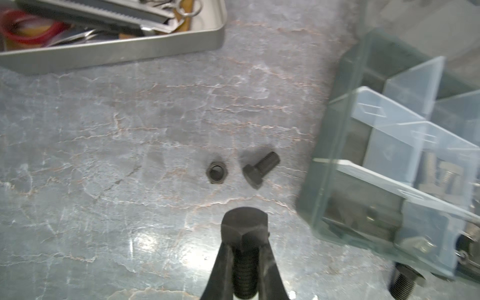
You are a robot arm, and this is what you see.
How wide do my fingers need to spread to hold the black nut at (217, 173)?
About 0.021m
Compare the depth of the short hex screw at (254, 173) and the black screw at (407, 277). Which is farther?
The black screw
Range to the black nut at (217, 173)?
About 0.174m
